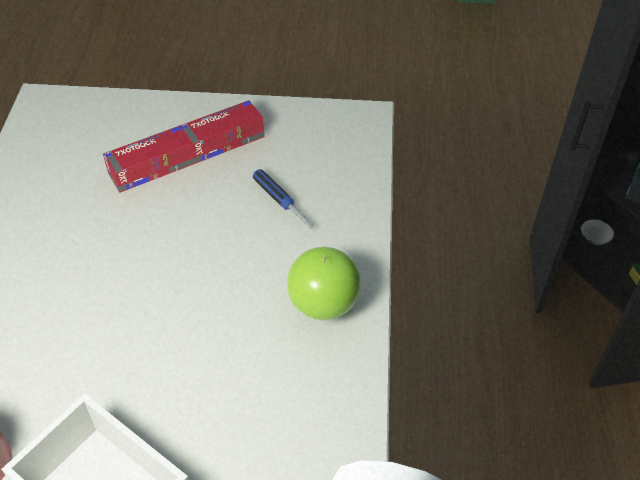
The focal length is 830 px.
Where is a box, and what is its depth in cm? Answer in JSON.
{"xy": [184, 145], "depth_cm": 107.4}
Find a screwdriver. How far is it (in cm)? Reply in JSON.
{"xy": [278, 194], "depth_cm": 104.8}
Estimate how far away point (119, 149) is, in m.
1.069
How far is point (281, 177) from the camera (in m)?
1.091
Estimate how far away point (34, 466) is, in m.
0.792
